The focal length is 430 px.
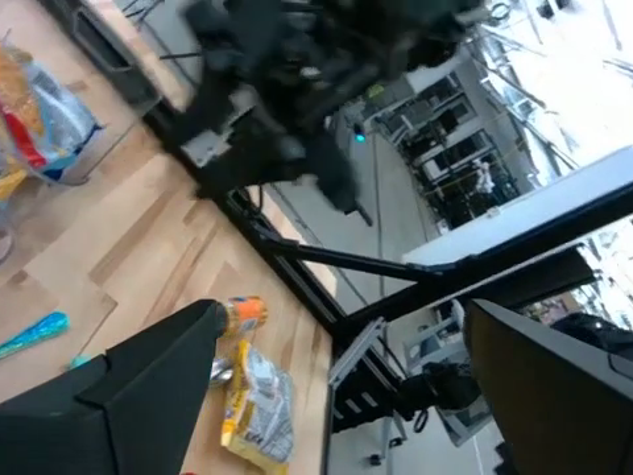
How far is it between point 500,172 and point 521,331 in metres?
5.486

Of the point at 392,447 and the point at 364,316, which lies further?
the point at 392,447

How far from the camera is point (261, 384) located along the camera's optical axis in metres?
0.490

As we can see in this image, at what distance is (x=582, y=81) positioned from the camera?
465.3 centimetres

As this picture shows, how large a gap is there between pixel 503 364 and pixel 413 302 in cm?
67.7

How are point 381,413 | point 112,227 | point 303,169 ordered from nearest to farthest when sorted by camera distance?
point 303,169 < point 112,227 < point 381,413

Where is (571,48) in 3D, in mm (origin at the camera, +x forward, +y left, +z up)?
(4635, -2739, 2034)

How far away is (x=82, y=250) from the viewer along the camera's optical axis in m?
0.428

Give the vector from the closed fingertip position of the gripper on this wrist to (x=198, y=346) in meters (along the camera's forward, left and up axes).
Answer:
(-0.020, 0.032, -0.003)

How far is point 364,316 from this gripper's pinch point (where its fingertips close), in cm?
68.7

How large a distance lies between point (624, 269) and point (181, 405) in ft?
17.500

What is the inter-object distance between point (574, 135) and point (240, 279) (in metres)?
5.285

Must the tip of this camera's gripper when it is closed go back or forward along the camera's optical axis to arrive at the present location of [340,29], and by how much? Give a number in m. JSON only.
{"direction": "forward", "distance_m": 0.174}

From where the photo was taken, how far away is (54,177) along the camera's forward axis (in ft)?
1.326

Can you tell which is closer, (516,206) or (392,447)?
(392,447)

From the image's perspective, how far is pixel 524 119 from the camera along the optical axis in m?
4.948

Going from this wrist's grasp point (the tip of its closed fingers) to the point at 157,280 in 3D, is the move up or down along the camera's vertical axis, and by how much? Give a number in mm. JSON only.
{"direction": "down", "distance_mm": 30}

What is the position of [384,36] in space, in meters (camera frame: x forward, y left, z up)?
(0.264, -0.042, 0.124)

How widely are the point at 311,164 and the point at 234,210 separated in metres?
0.419

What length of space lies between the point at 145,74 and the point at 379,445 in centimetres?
245.8

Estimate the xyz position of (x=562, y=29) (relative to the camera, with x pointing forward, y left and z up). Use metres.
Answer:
(4.647, -2.648, 2.239)

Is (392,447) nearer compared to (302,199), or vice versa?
(392,447)

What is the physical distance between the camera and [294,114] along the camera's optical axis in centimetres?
29.9

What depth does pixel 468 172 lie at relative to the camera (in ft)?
16.997

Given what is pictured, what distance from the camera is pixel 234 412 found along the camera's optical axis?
1.502 ft

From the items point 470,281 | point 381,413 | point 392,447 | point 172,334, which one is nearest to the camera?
point 172,334

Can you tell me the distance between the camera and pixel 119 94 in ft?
1.980
